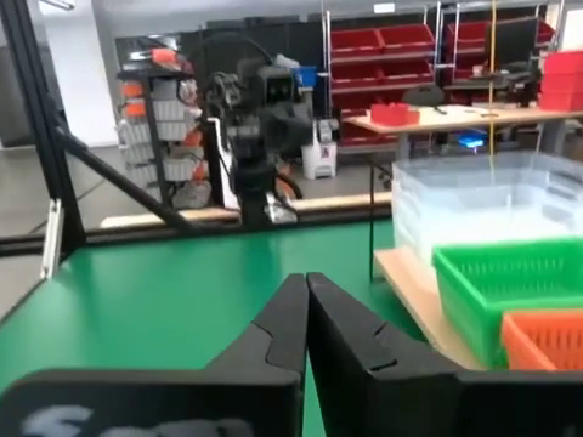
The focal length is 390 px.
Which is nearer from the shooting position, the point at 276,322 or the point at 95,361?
the point at 276,322

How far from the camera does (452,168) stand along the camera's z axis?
522 millimetres

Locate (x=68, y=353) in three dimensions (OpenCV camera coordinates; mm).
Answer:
(-266, 161, 446)

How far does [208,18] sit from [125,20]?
0.963m

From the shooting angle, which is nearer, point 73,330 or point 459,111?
point 73,330

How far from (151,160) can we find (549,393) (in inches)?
111.42

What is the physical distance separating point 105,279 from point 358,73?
4.051m

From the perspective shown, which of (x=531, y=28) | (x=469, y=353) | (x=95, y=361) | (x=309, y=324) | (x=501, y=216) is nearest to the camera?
(x=309, y=324)

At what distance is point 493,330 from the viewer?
312mm

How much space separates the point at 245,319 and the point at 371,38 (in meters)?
4.240

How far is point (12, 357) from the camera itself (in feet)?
1.450

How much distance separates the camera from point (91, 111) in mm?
4614

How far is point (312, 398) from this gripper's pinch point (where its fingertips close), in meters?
0.304

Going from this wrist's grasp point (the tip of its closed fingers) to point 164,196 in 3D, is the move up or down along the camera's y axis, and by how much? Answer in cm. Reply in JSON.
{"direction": "up", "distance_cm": 17.8}

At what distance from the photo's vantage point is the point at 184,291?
57.0cm

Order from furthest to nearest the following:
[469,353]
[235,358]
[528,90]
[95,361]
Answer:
[528,90] > [95,361] > [469,353] > [235,358]

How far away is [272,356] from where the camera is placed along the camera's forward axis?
61 mm

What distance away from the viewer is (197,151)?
2.968 meters

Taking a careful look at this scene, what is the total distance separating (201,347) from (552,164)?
47.1 cm

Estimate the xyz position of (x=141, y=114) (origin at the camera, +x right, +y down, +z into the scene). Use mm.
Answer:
(-1006, -694, 2554)

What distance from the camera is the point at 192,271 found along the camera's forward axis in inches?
24.88

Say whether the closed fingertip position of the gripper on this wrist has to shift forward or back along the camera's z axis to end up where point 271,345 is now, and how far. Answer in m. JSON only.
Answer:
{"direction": "back", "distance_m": 0.045}

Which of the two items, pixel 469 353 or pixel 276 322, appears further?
pixel 469 353

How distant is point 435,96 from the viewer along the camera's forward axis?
3.316 meters

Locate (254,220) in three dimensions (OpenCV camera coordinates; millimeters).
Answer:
(-74, 4, 764)

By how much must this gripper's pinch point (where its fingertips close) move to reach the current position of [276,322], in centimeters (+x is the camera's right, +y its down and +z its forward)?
(-0.6, 0.0, -3.6)

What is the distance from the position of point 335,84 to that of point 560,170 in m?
3.959
